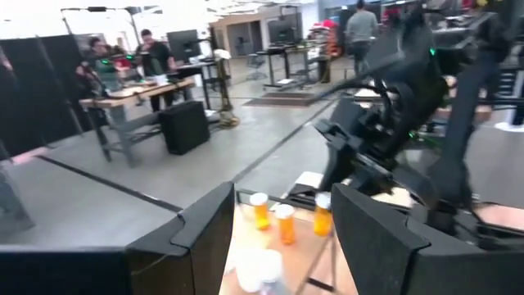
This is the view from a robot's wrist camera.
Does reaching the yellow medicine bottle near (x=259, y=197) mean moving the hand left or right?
left
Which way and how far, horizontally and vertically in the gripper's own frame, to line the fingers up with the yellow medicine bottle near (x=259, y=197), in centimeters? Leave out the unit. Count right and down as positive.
(-1.9, 17.6)
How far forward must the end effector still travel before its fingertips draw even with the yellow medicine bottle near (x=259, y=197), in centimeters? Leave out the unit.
30.1
